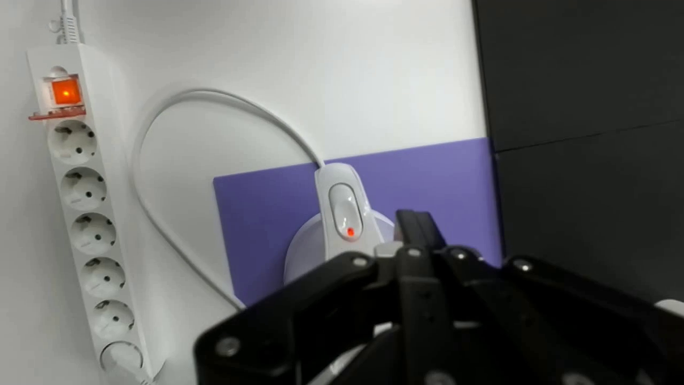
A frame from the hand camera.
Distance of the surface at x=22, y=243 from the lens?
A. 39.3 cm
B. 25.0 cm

A. 39.3 cm

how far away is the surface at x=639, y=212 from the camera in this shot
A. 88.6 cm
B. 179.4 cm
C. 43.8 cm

C. 43.8 cm

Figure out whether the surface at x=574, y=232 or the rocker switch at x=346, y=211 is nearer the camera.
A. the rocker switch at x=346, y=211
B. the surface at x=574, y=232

A. the rocker switch at x=346, y=211

